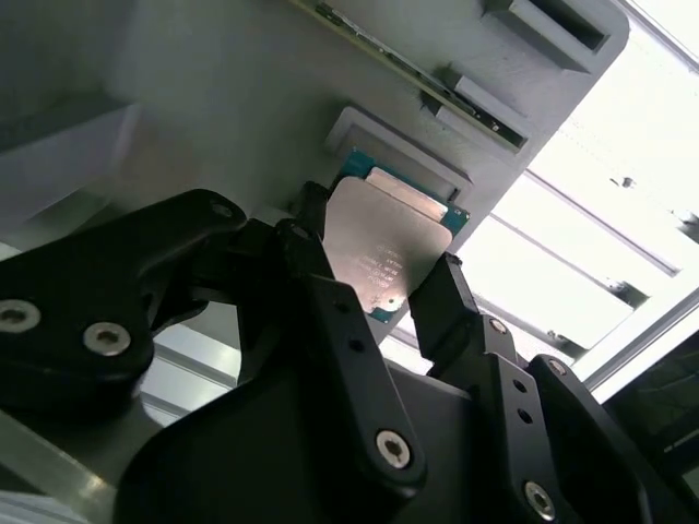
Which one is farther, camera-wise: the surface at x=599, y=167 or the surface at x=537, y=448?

the surface at x=599, y=167

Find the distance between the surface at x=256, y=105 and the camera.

16.3 centimeters

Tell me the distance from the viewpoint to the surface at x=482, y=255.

19.9 centimeters

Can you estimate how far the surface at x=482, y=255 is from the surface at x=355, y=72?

9.9 centimeters

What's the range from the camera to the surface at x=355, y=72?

15.7 centimeters

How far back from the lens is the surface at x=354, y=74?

15.7 centimeters

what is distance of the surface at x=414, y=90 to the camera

15.9 centimeters

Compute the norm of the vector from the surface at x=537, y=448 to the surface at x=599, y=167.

14.5 centimeters

